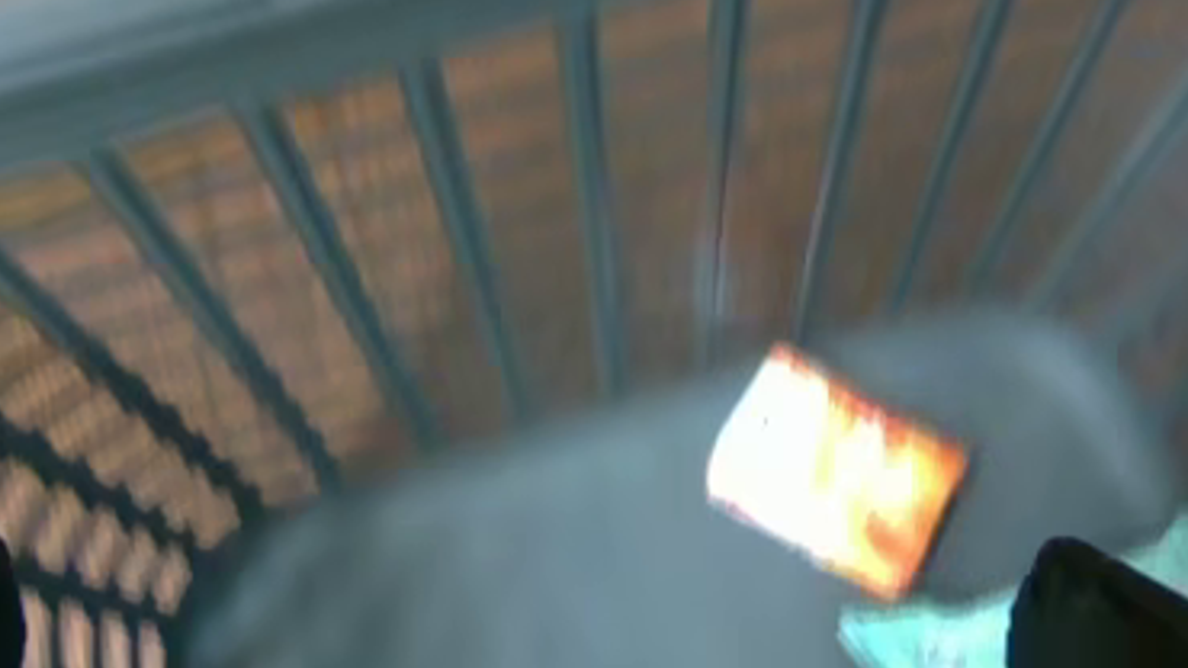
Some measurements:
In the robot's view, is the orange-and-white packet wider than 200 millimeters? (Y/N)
N.

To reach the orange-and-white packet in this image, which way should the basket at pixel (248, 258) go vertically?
down

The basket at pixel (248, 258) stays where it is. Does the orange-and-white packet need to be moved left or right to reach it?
left

